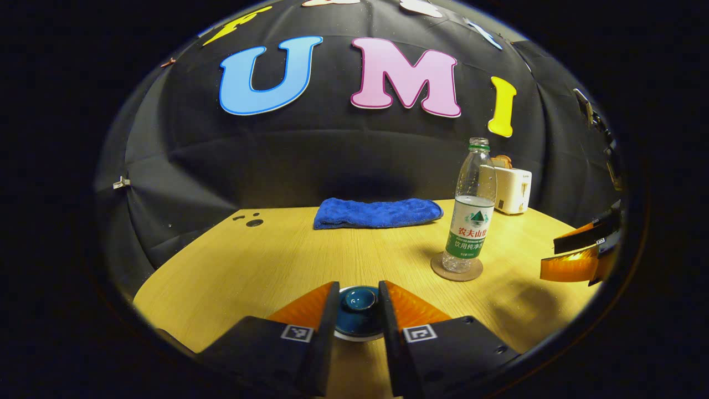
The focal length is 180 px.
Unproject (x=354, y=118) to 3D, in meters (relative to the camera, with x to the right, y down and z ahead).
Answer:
(-0.001, -0.266, 0.443)

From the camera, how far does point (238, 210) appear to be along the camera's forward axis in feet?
1.84

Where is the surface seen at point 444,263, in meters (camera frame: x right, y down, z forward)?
(0.146, 0.114, 0.243)

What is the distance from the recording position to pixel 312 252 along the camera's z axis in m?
0.33

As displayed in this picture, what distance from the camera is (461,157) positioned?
51.6 centimetres

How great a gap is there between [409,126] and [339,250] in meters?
0.43

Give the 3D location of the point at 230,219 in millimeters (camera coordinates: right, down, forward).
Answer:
(-423, 69, 489)

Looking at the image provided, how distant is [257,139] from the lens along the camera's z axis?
0.44m

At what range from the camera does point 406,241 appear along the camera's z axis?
0.35 metres

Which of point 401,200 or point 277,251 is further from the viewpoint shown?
point 401,200

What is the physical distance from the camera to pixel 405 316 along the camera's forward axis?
3.16 inches

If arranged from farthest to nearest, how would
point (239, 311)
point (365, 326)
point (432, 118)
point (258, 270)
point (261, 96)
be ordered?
point (432, 118), point (261, 96), point (258, 270), point (239, 311), point (365, 326)

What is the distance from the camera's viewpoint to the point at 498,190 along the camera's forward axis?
0.44m

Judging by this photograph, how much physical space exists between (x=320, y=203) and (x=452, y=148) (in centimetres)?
49.3

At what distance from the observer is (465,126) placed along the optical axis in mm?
456

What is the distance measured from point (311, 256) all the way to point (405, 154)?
418 mm

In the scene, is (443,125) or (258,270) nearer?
(258,270)

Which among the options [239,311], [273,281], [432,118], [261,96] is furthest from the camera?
[432,118]

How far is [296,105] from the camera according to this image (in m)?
0.40

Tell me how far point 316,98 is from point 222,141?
0.33 metres

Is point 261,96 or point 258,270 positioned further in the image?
point 261,96

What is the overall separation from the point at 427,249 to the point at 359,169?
327 mm

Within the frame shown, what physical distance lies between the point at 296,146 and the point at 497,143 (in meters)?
0.74
